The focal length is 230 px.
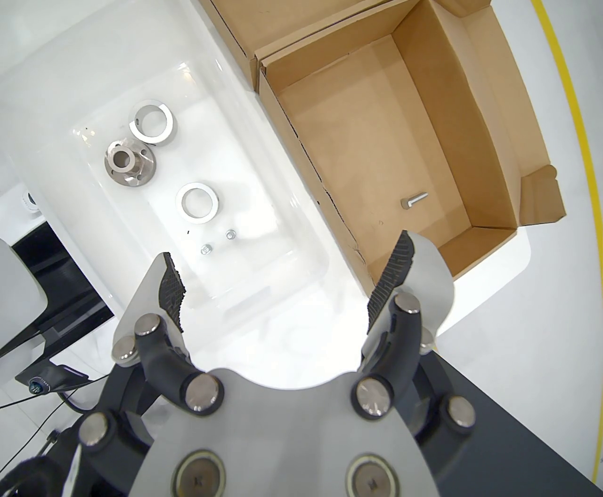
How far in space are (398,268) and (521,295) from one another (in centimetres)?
189.2

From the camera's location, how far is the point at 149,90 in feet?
0.854

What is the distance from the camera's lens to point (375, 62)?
0.292 metres

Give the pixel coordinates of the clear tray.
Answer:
(302, 221)

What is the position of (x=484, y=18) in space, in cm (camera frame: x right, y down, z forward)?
(33.6, -37.6, 33.5)

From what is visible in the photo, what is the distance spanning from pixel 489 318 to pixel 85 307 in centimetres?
197.8

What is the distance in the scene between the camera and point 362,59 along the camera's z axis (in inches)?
11.37

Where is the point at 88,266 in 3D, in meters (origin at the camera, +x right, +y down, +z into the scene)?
(-0.178, 0.026, 0.196)

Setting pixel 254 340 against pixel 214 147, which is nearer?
pixel 214 147

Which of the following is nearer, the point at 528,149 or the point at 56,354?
the point at 528,149

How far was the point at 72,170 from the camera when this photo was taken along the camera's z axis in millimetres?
261

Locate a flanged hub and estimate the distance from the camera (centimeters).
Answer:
(130,161), 24.7 centimeters

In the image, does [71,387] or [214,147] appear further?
[71,387]

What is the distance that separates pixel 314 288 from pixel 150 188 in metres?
0.251

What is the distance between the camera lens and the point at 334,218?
0.271 metres

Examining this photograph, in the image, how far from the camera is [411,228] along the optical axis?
0.331m

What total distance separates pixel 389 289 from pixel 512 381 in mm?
2247

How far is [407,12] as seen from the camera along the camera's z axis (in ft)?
0.833

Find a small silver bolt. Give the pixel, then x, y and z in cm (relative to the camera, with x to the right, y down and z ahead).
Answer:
(415, 198), at (18.0, -5.6, 31.8)

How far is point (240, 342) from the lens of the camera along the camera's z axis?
0.324m
